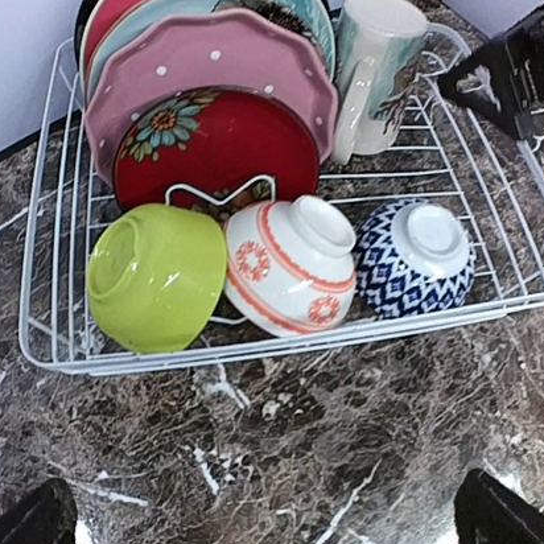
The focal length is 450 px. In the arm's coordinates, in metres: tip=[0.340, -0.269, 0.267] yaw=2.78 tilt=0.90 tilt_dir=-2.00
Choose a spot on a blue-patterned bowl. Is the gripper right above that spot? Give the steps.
Blue-patterned bowl: at (416, 258)
Going straight down, the gripper lands at: (241, 490)
Gap right in the image: about 0.130 m
Gap up in the image: about 0.159 m
Image right, in the arm's axes = (cos(yaw), sin(yaw)) = (cos(2.78), sin(2.78)) = (-0.935, 0.354)
Image up, in the arm's axes = (-sin(yaw), cos(yaw)) = (-0.354, -0.935)
Move = gap right * image right + gap up * image up = 0.130 * (-0.935, 0.354) + 0.159 * (-0.354, -0.935) = (-0.178, -0.103) m
Target = tip + move = (0.340, -0.269) + (-0.178, -0.103) = (0.162, -0.372) m
Distance to move = sqrt((-0.178)^2 + (-0.103)^2) = 0.206 m
Lined up (within 0.02 m)? 0.206 >= 0.02, so no
